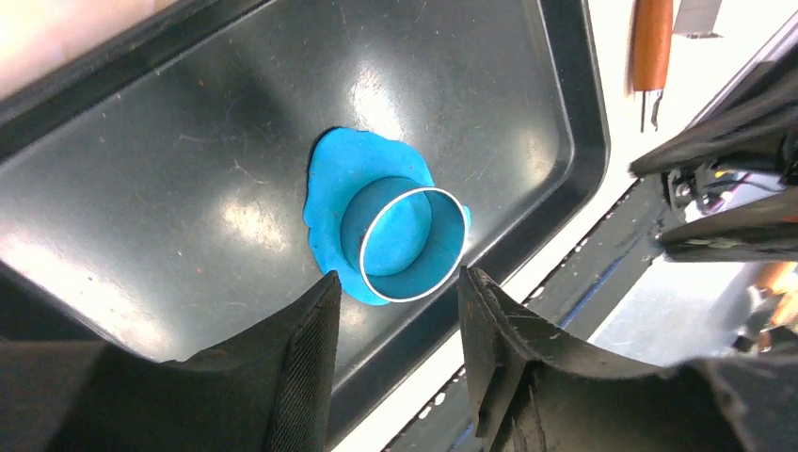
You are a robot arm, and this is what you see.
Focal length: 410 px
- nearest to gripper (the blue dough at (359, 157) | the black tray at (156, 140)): blue dough
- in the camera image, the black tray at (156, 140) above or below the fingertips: above
